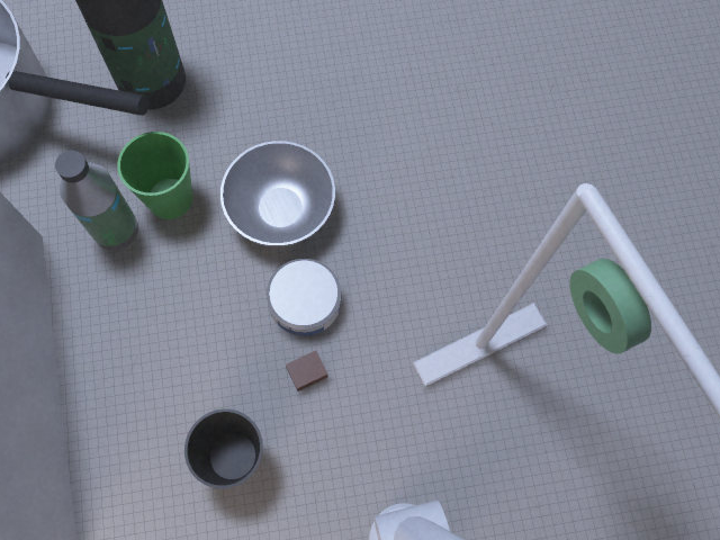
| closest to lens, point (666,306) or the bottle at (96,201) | point (666,306) |
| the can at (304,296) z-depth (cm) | 89.8 |
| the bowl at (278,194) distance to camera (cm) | 97.3 |
